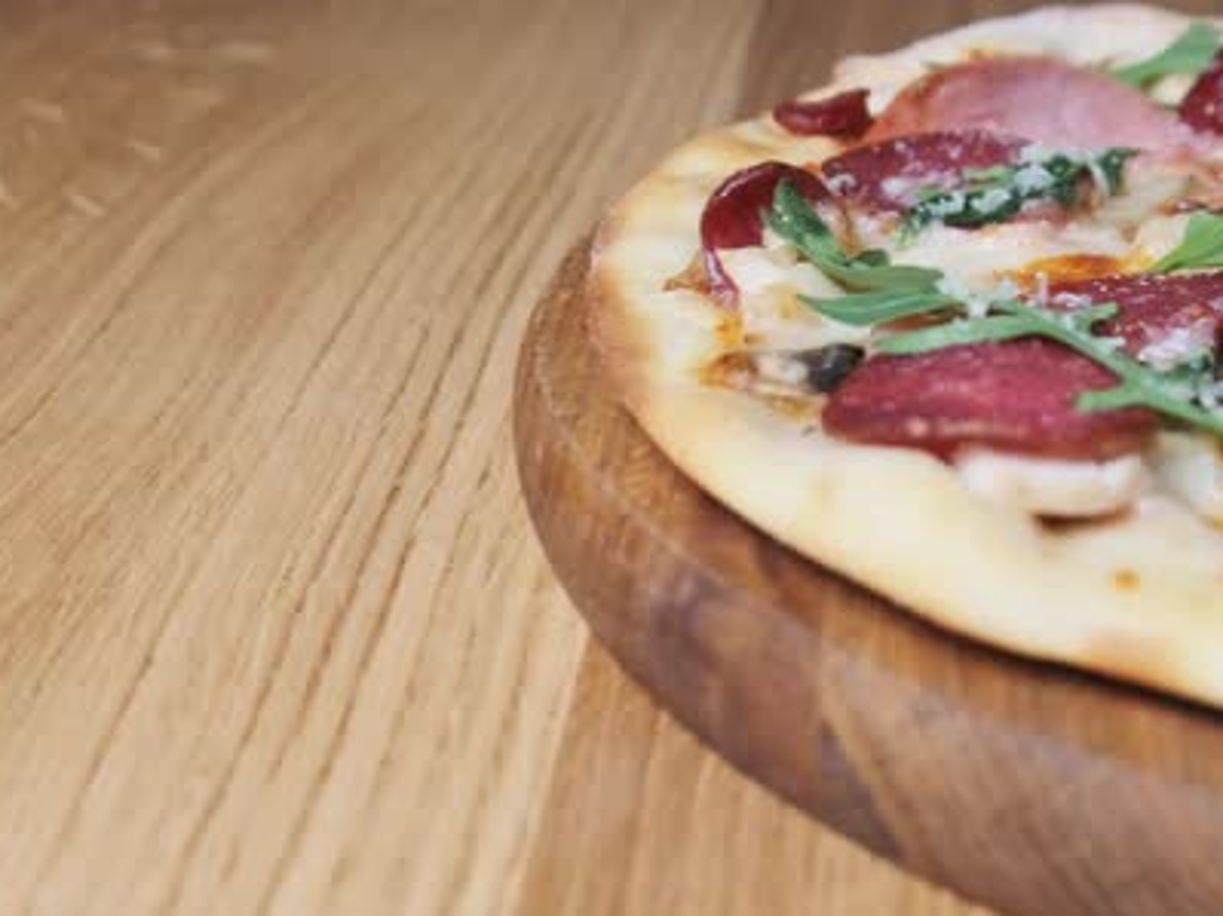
(1) Is point (908, 445) less than 890 mm away from where the picture was taken? Write 1 for yes and 0 for no.
Solution: 1
(2) Compared with the salami slice at (985, 402), is the ham slice at (1037, 108) farther from the camera? Write 1 for yes and 0 for no.
Solution: 1
(3) What distance is point (516, 706) from the camera at? I need it in millimetres.
Solution: 565 mm
(4) Compute the depth of point (274, 651) in camera coordinates. I need it in millimetres.
Solution: 583 mm
(5) Tell me how far into the scene point (409, 865) sits, measured from the camera. I need it in millimetres.
Solution: 526 mm
